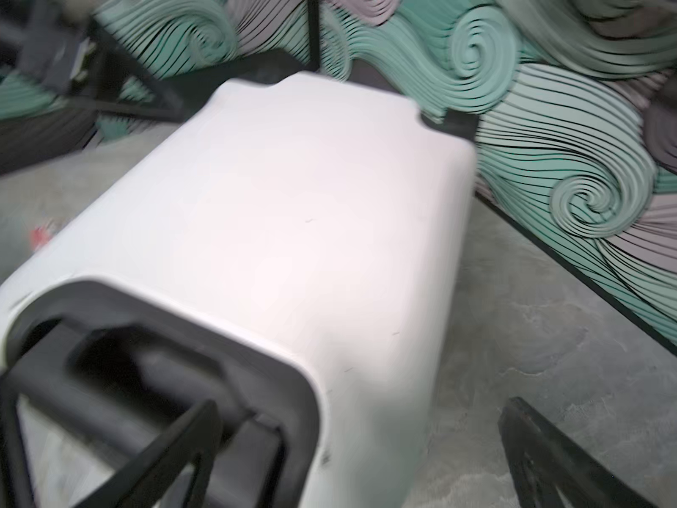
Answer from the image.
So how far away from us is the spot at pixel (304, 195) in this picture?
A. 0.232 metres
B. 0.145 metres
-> A
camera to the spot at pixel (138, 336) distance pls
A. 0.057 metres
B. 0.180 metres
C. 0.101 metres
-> B
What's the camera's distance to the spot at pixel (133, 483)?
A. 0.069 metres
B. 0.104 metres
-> A
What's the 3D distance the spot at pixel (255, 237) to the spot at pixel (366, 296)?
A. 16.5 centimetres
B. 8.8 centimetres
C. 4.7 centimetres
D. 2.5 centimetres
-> B
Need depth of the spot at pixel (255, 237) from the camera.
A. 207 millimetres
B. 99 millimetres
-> A
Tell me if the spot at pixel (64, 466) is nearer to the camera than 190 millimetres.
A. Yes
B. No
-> B
